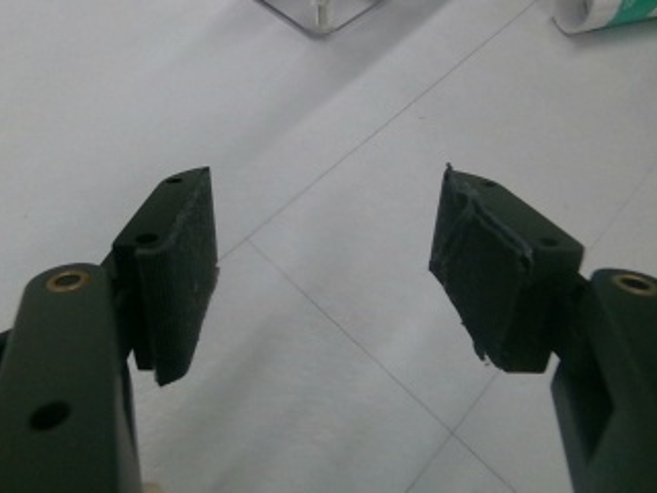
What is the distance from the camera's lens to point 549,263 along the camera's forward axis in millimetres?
79

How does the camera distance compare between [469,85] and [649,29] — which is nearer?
[469,85]

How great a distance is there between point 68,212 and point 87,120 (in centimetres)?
4.6

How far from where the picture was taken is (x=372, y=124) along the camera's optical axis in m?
0.193

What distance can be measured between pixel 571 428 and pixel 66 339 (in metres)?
0.079

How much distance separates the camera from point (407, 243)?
0.549 ft

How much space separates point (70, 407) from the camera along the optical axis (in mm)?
51

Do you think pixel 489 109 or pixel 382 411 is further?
pixel 489 109

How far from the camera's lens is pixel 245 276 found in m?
0.155

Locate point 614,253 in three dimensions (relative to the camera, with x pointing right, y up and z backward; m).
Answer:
(0.106, -0.003, -0.173)

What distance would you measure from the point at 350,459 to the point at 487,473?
4.1 centimetres

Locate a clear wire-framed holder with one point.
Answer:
[323,11]

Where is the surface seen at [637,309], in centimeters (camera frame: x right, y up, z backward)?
(4.8, -1.0, -7.3)

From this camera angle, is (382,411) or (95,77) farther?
(95,77)

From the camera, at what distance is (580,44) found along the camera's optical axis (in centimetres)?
22.7

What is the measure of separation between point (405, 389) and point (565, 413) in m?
0.070

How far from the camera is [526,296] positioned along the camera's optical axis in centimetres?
8.1

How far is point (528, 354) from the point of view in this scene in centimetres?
8.7
